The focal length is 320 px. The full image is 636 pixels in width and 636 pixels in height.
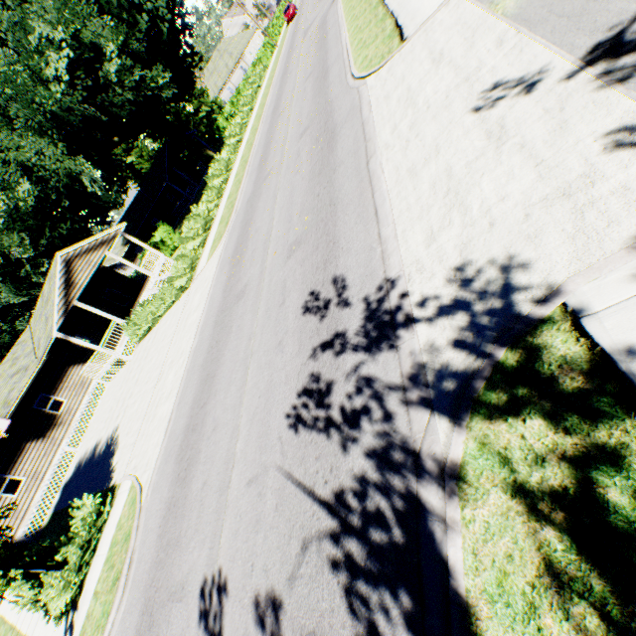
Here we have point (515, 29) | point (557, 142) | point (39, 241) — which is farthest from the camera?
point (39, 241)

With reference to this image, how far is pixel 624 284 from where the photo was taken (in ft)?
9.64

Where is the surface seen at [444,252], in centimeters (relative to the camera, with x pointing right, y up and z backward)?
(192, 99, -482)

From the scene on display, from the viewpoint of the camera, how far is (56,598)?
940 cm

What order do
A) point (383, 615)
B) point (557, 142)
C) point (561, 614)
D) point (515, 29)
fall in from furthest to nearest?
1. point (515, 29)
2. point (557, 142)
3. point (383, 615)
4. point (561, 614)

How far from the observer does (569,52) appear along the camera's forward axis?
4.79 meters

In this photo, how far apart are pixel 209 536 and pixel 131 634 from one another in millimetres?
3116

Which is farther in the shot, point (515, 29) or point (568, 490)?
point (515, 29)

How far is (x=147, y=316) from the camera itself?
65.3 ft

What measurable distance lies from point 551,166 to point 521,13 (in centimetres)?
449

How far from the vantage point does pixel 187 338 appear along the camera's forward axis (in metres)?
13.5

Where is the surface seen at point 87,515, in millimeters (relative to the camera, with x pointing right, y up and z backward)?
(-7749, -6644, -10711)

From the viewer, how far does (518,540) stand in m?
2.70

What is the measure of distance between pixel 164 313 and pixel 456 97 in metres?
18.9

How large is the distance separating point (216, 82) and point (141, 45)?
55.8m

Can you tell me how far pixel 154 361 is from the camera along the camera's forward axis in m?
16.5

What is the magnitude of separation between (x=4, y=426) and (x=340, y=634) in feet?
78.2

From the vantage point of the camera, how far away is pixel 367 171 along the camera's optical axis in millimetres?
7973

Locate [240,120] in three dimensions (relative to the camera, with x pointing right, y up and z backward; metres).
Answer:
(-7.37, 18.88, -30.44)

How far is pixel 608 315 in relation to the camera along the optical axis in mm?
2924

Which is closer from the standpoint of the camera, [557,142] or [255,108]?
[557,142]

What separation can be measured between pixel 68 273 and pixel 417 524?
25935 mm

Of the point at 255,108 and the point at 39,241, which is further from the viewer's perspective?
the point at 39,241
